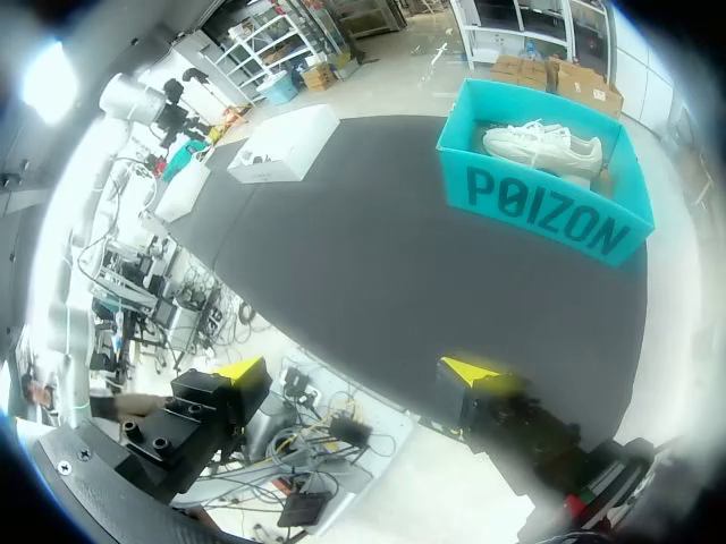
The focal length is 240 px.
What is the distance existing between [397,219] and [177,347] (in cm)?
224.5

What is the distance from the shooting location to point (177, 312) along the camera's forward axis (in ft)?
5.344

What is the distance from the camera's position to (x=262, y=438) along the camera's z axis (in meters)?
0.930

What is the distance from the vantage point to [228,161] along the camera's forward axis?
1.082 meters

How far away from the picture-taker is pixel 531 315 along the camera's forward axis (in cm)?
32.2

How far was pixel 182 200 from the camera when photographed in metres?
1.047

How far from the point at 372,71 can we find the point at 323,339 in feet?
11.579

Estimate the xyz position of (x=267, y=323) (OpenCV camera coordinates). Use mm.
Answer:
(-609, 335, 1552)

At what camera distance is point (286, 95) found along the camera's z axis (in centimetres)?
293.7

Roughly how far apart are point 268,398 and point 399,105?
8.479 ft

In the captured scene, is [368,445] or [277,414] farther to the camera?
[277,414]

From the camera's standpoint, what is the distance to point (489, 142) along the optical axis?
0.398 meters

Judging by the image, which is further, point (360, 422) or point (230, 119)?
point (230, 119)

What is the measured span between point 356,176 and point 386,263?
10.70 inches

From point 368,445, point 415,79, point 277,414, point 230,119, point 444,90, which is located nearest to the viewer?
point 368,445

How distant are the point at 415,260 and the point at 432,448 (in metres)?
0.990

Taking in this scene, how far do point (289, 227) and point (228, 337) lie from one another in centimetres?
148.2

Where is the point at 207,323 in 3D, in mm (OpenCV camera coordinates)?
(-1318, 432, 1805)

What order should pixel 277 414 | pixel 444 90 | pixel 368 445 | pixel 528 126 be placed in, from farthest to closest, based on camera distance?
pixel 444 90, pixel 277 414, pixel 368 445, pixel 528 126

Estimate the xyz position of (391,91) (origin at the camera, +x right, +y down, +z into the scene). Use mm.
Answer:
(397, -2006, 2027)

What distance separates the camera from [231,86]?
10.875 ft

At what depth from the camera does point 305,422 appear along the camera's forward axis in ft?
3.503

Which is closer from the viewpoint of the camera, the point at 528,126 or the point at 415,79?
the point at 528,126
